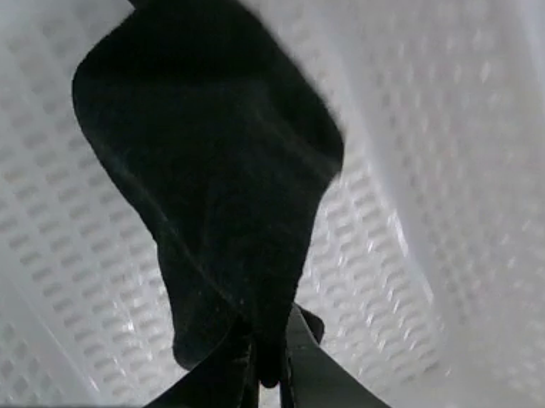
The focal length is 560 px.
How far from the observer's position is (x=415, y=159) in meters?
0.262

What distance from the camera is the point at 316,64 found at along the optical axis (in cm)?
26.3

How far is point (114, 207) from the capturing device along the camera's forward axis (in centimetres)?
26.1

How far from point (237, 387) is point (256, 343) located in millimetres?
23

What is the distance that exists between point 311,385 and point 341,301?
0.715ft

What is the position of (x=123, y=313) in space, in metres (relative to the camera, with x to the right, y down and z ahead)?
(-0.075, 0.054, 0.277)

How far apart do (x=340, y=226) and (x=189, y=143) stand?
0.503 ft

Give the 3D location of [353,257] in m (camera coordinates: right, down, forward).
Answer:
(0.042, 0.028, 0.294)

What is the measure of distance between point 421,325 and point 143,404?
0.526ft

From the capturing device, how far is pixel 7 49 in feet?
0.772

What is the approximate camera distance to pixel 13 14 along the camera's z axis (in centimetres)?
23.3

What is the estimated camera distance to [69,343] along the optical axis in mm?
276

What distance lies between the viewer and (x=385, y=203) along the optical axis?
0.946ft

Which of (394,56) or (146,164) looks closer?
(146,164)

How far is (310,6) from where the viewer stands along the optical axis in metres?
0.254

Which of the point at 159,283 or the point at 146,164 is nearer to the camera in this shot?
the point at 146,164

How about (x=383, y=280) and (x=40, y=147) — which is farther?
(x=383, y=280)

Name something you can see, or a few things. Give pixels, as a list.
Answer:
- white perforated basket [485, 111]
- black sock [207, 169]
